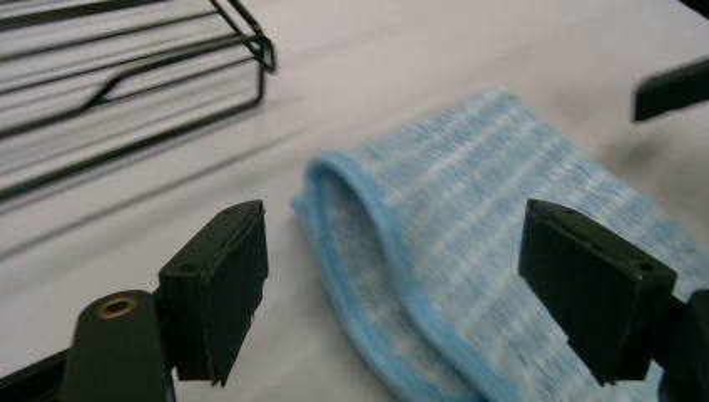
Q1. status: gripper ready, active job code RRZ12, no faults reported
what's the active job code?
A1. the active job code is RRZ12.

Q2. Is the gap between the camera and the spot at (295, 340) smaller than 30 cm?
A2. yes

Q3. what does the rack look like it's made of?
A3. it looks like it's made of black-coated metal wire.

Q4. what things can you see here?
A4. there's a blue and white striped cloth, a black wire rack, and black gripper fingers over a pale surface.

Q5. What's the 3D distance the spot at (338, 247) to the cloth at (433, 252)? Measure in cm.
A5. 4.1 cm

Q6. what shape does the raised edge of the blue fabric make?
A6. a curved arch

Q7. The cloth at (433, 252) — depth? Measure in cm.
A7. 15.3 cm

